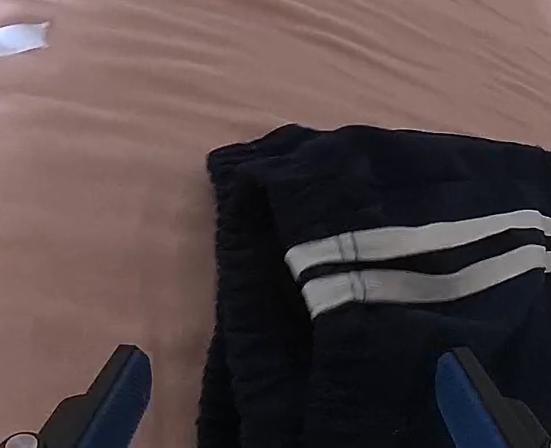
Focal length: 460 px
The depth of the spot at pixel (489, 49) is 0.30 m.
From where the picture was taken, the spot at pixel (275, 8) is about 0.24 m away.
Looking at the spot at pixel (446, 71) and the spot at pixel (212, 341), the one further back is the spot at pixel (446, 71).
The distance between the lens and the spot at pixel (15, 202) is 0.15 m.
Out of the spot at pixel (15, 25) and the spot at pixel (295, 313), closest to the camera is the spot at pixel (295, 313).
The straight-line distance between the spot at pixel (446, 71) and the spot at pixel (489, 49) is 0.07 m.
